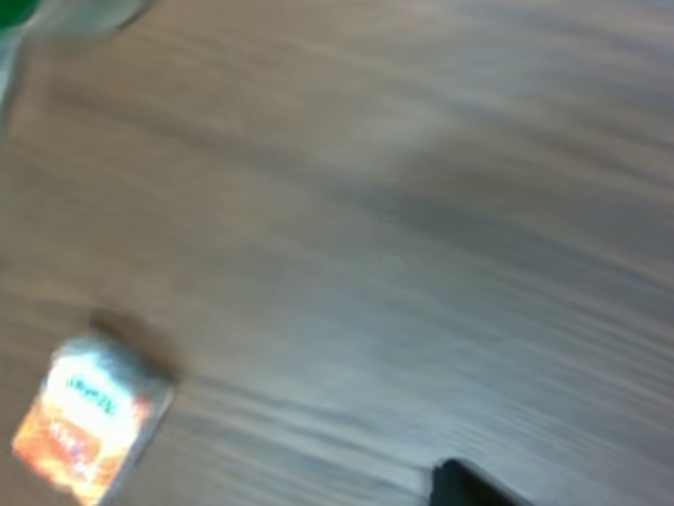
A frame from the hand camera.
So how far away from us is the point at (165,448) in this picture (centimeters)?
I'd estimate 30.6 centimeters.
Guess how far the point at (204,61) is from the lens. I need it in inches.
Approximately 9.6 inches.
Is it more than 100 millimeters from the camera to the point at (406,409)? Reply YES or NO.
YES
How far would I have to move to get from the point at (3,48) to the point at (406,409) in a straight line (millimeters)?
I get 212 millimeters.
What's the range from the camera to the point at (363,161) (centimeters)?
Looks like 23.7 centimeters.
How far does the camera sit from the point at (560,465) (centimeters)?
Approximately 24.8 centimeters.
